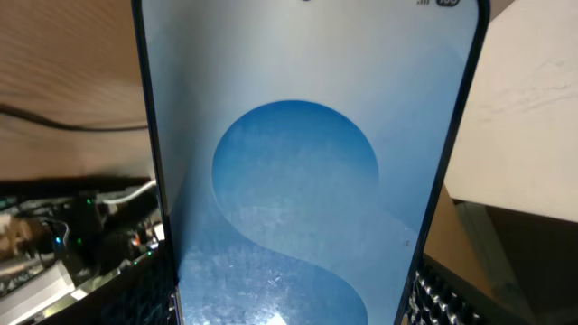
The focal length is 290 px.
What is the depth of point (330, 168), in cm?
7.5
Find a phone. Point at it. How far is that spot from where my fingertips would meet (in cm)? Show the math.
Where the fingertips would meet: pixel (288, 266), depth ≈ 9.5 cm
Phone: pixel (305, 91), depth ≈ 6.8 cm
Ahead = object depth − fingertip depth = 6.8 − 9.5 = -2.7 cm
Right of the fingertips ≈ 0.4 cm
Down from the fingertips ≈ -5.0 cm
Distance = √(ahead² + right² + down²) = √((-2.7)² + 0.4² + (-5.0)²) = 5.7 cm
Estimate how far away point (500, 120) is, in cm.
56.9
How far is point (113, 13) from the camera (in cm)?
17.4
